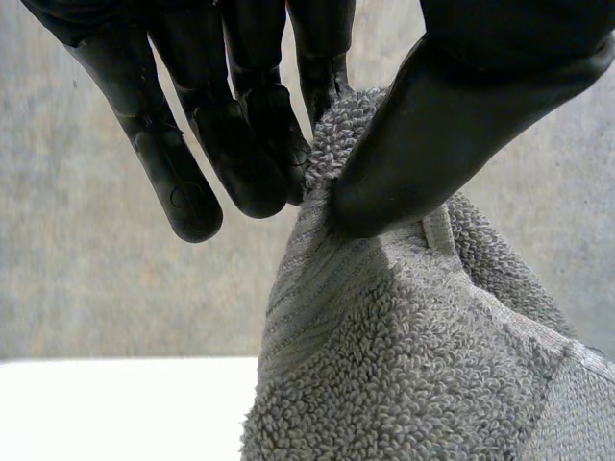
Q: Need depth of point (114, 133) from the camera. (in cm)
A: 63.9 cm
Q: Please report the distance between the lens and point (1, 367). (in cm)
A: 60.6 cm
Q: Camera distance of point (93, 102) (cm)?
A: 62.5 cm
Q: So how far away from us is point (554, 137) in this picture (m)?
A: 0.882 m
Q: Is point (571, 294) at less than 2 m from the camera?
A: Yep
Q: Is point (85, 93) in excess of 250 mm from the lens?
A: Yep
